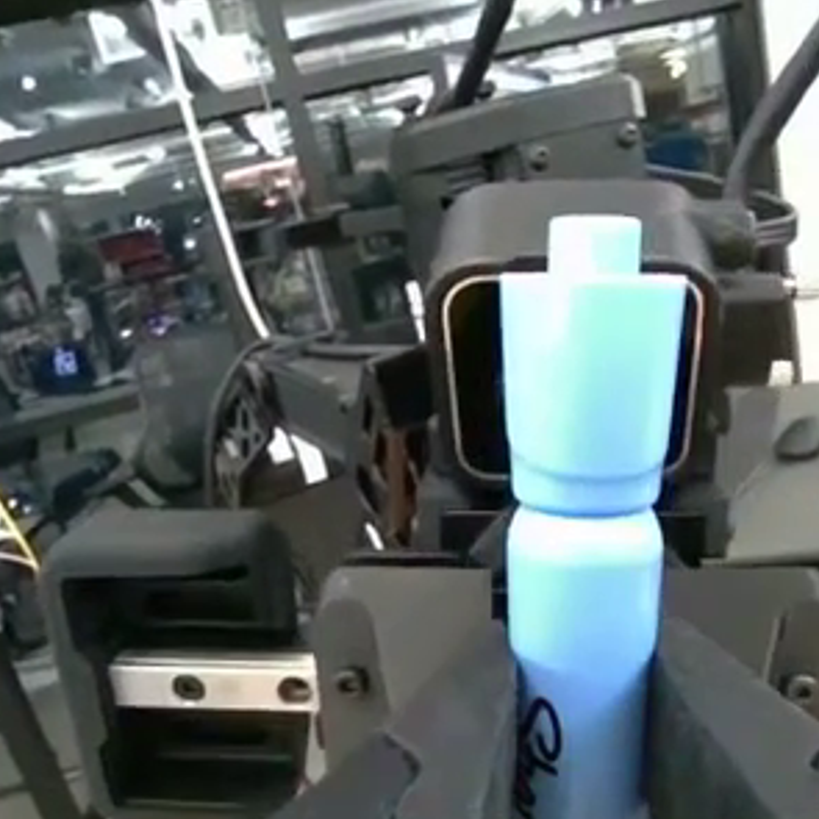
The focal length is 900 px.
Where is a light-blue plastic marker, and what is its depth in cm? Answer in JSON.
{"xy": [592, 315], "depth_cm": 9.1}
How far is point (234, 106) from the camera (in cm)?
291.2
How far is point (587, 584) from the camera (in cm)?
9.8
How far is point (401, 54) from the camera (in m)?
2.951
